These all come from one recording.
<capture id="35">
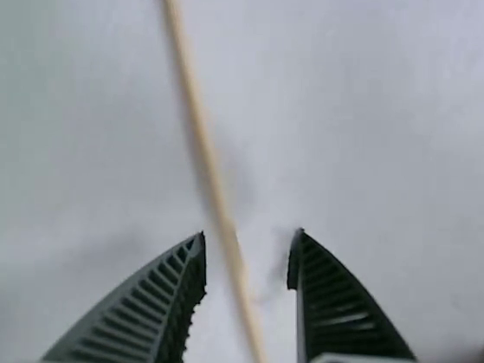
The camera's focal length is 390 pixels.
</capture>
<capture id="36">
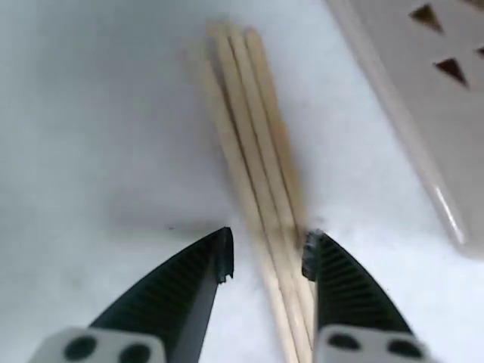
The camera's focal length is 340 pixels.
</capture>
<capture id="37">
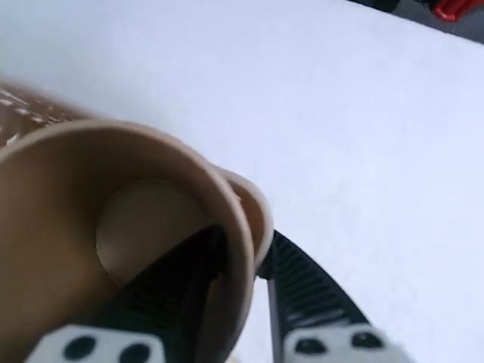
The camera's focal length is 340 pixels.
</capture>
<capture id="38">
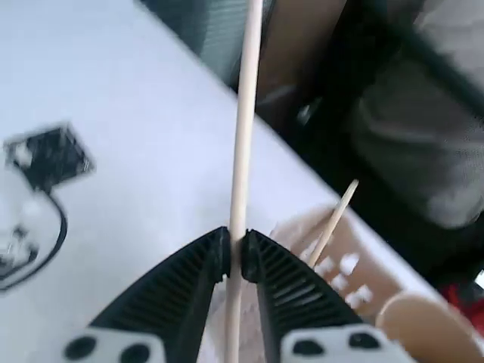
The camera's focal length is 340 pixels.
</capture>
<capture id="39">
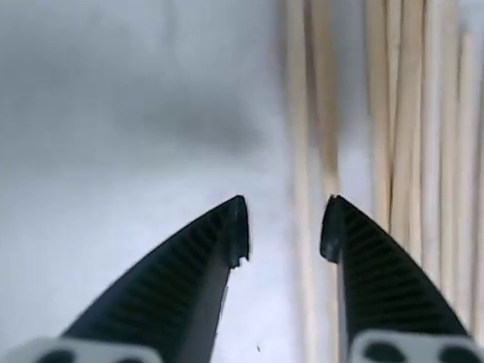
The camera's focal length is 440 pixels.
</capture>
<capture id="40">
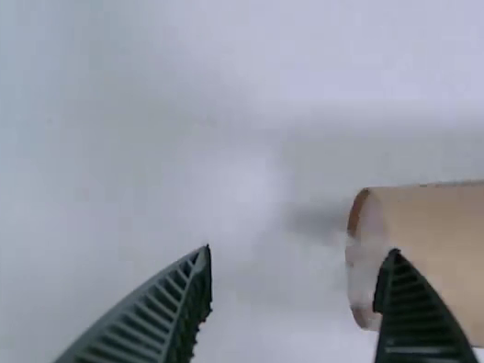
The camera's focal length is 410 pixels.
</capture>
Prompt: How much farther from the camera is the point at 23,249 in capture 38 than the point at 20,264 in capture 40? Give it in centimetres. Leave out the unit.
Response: 4.5

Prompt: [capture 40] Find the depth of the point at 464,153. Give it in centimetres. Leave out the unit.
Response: 20.1

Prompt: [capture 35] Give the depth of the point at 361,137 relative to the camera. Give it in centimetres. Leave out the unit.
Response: 16.7

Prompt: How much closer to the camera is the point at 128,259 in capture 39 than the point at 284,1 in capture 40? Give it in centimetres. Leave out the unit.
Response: 6.6

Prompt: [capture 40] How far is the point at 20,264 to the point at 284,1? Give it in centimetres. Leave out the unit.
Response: 22.7

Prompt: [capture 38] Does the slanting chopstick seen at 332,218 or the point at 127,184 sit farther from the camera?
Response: point at 127,184

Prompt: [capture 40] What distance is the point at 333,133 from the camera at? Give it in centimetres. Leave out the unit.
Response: 21.7

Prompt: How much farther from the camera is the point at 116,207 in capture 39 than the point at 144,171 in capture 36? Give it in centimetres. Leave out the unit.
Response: 2.4

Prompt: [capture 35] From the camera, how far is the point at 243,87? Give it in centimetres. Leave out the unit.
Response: 15.8

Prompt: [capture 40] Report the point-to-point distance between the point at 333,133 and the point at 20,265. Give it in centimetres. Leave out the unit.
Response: 21.3

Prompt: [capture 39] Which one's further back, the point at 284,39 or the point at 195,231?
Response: point at 284,39

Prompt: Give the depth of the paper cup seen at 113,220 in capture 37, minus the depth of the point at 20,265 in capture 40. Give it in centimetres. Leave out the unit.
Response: -9.1

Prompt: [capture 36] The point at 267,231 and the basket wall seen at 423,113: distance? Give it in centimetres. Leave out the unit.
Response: 7.4

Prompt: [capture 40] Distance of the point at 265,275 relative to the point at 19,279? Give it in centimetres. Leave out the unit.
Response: 16.2

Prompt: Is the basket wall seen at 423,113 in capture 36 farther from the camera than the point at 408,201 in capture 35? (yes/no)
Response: No.

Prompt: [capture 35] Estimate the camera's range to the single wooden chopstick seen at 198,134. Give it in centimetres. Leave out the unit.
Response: 15.8

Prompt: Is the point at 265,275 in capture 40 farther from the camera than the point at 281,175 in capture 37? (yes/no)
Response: No.

